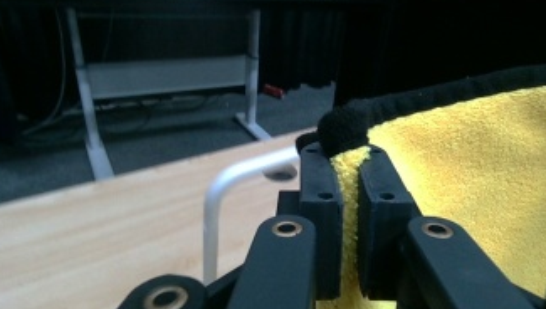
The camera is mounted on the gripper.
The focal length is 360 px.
<question>Give me the depth of the cloth seen at (493, 193). Say it as you would aloud.</question>
<answer>five inches</answer>
<question>farther from camera: point (491, 151) or point (308, 115)?</question>
<answer>point (308, 115)</answer>
<question>Report the depth value at point (276, 20). Say it as you would aloud.</question>
<answer>eighty-eight inches</answer>
<question>From the camera's point of view, is point (412, 222) more than 2 inches away?</question>
<answer>yes</answer>
<question>How long would a straight line from the cloth seen at (493, 193) to point (336, 130) be? Say it as you would aloud.</question>
<answer>three inches</answer>
